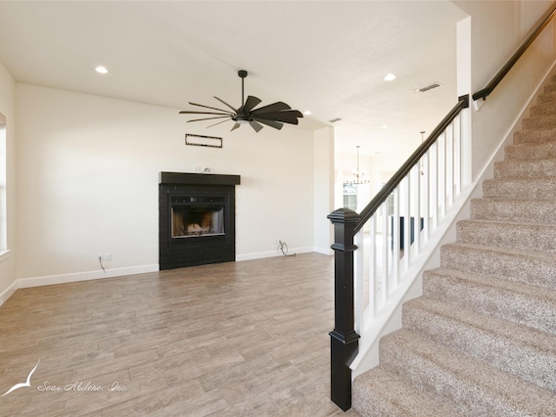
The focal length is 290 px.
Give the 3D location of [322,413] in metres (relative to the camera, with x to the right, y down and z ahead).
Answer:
(0.25, 1.17, 1.65)

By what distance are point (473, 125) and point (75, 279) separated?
543cm

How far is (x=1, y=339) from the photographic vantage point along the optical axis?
8.44ft

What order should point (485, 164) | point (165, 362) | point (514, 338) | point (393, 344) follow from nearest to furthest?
point (514, 338)
point (393, 344)
point (165, 362)
point (485, 164)

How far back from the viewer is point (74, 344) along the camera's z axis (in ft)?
8.13

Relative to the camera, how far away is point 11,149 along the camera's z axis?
3.84 metres

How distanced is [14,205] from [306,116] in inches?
191

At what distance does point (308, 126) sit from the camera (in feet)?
20.9

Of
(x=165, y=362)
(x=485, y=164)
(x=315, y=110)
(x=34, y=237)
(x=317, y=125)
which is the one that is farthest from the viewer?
(x=317, y=125)

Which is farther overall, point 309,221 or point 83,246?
point 309,221

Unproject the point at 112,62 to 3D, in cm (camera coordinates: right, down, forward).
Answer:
(-200, -176, 349)

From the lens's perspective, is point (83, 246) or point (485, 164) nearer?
point (485, 164)

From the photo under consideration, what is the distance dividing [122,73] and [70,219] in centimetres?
230

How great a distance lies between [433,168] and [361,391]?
183 centimetres

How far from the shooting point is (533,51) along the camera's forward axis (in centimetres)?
309

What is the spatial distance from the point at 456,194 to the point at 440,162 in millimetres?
310

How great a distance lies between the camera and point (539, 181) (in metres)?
2.21

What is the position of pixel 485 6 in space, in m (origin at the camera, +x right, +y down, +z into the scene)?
(1.86, -1.82, 2.59)

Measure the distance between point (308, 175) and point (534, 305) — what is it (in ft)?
17.8

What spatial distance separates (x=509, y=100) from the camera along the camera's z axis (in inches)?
111

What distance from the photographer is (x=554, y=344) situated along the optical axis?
1.31 m

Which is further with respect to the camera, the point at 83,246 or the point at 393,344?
the point at 83,246

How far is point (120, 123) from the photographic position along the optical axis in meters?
4.73
